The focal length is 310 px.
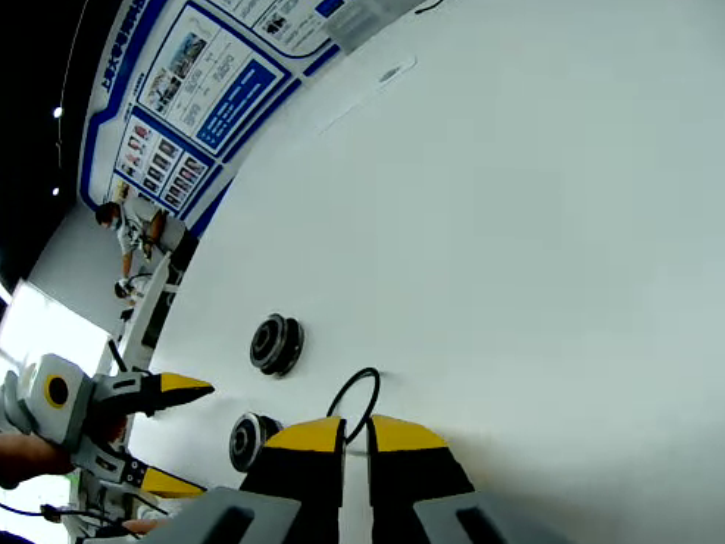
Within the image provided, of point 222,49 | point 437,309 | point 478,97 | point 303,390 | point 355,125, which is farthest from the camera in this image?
point 222,49

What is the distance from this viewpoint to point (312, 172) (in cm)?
38.6

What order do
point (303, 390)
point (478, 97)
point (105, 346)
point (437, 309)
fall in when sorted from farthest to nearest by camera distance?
1. point (105, 346)
2. point (478, 97)
3. point (303, 390)
4. point (437, 309)

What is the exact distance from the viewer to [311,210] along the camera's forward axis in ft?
1.042

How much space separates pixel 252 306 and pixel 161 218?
2.388 metres

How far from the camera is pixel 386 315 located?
16.8 cm

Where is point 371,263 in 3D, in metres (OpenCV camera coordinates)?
(0.006, -0.005, 0.200)

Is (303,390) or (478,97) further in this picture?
(478,97)

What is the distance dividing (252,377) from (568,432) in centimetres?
22.2

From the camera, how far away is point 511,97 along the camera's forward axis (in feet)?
0.601

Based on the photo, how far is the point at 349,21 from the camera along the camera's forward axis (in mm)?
754

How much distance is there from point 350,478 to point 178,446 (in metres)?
0.271

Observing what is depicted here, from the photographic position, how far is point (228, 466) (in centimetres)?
19.1

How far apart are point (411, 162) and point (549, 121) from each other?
0.112 metres

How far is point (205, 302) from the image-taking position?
17.38 inches

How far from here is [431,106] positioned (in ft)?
0.845

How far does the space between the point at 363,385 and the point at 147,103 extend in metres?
3.141

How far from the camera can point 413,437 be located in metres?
0.096

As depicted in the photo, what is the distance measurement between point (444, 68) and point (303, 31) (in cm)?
199.4

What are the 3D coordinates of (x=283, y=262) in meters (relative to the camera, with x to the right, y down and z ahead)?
(-0.077, -0.009, 0.298)

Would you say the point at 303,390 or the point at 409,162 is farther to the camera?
the point at 409,162

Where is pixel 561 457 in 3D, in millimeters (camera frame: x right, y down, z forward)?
(66, 62, 74)

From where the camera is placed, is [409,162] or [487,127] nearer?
[487,127]
